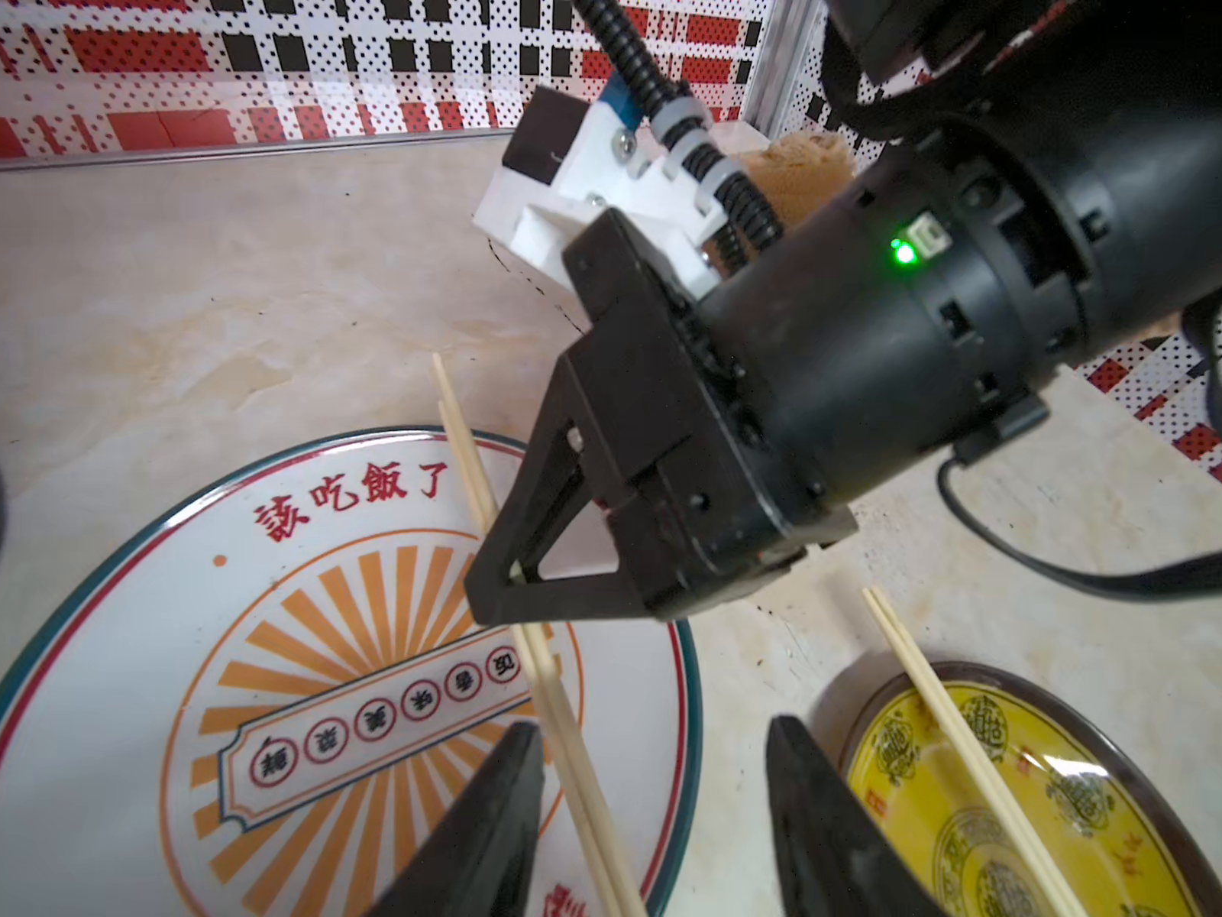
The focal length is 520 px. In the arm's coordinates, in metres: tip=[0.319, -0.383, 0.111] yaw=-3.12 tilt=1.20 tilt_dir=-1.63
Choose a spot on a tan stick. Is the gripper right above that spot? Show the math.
Tan stick: at (992, 788)
Spot straight below the gripper: (589, 828)
Gap right in the image ≈ 0.138 m
Gap up in the image ≈ 0.012 m
Image right, in the arm's axes = (cos(yaw), sin(yaw)) = (cos(-3.12), sin(-3.12)) = (-1.000, -0.022)
Image up, in the arm's axes = (-sin(yaw), cos(yaw)) = (0.022, -1.000)
Move = gap right × image right + gap up × image up = 0.138 × (-1.000, -0.022) + 0.012 × (0.022, -1.000) = (-0.138, -0.015) m
Target = tip + move = (0.319, -0.383) + (-0.138, -0.015) = (0.181, -0.398) m
Distance to move = √((-0.138)² + (-0.015)²) = 0.139 m
Lined up (within 0.02 m)? 0.139 ≥ 0.02, so no
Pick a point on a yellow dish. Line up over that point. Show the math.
Yellow dish: at (1125, 851)
Spot straight below the gripper: (589, 828)
Gap right in the image ≈ 0.203 m
Gap up in the image ≈ -0.002 m
Image right, in the arm's axes = (cos(yaw), sin(yaw)) = (cos(-3.12), sin(-3.12)) = (-1.000, -0.022)
Image up, in the arm's axes = (-sin(yaw), cos(yaw)) = (0.022, -1.000)
Move = gap right × image right + gap up × image up = 0.203 × (-1.000, -0.022) + (-0.002) × (0.022, -1.000) = (-0.203, -0.002) m
Target = tip + move = (0.319, -0.383) + (-0.203, -0.002) = (0.116, -0.385) m
Distance to move = √((-0.203)² + (-0.002)²) = 0.203 m
Lined up before the move (within 0.02 m)? 0.203 ≥ 0.02, so no
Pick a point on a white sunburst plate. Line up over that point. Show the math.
White sunburst plate: at (239, 727)
Spot straight below the gripper: (589, 828)
Gap right in the image ≈ -0.113 m
Gap up in the image ≈ 0.022 m
Image right, in the arm's axes = (cos(yaw), sin(yaw)) = (cos(-3.12), sin(-3.12)) = (-1.000, -0.022)
Image up, in the arm's axes = (-sin(yaw), cos(yaw)) = (0.022, -1.000)
Move = gap right × image right + gap up × image up = -0.113 × (-1.000, -0.022) + 0.022 × (0.022, -1.000) = (0.113, -0.020) m
Target = tip + move = (0.319, -0.383) + (0.113, -0.020) = (0.432, -0.403) m
Distance to move = √(0.113² + (-0.020)²) = 0.115 m
Lined up before the move (within 0.02 m)? 0.115 ≥ 0.02, so no
